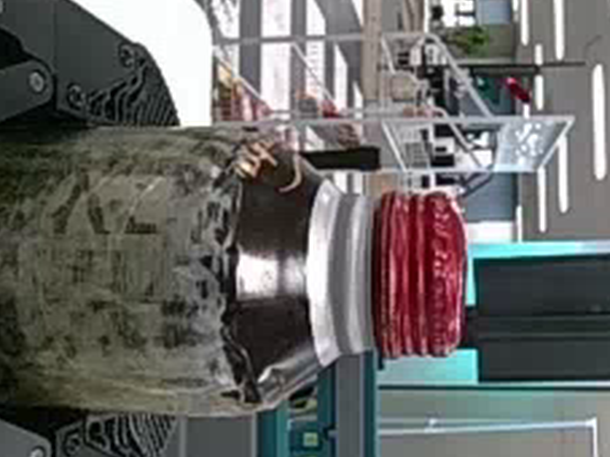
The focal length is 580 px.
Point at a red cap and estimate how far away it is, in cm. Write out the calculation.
Position in the image: (423, 275)
Opposite edges: (419, 192), (419, 356)
Span in pixels = 356 - 192 = 164 px
True span ~ 4.0 cm
Depth = focal length * true span / span in pixels = 580 * 4.0 / 164 = 14.1 cm
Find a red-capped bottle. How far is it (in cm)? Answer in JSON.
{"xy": [98, 264], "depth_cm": 11.6}
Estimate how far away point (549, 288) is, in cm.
151.6
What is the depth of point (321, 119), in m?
1.712
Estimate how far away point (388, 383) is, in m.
2.305
